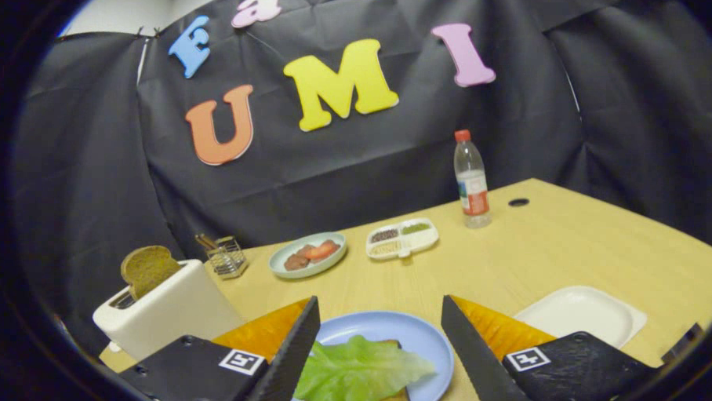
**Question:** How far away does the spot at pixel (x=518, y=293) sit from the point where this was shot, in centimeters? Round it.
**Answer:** The spot at pixel (x=518, y=293) sits about 27 centimeters away.

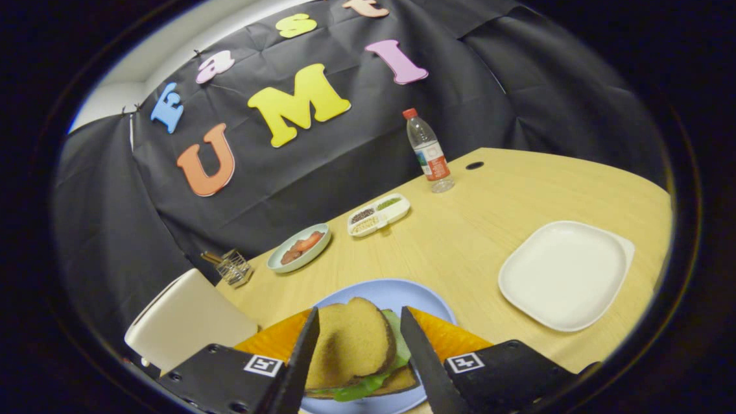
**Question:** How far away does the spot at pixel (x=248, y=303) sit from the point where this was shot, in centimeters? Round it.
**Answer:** The spot at pixel (x=248, y=303) sits about 38 centimeters away.

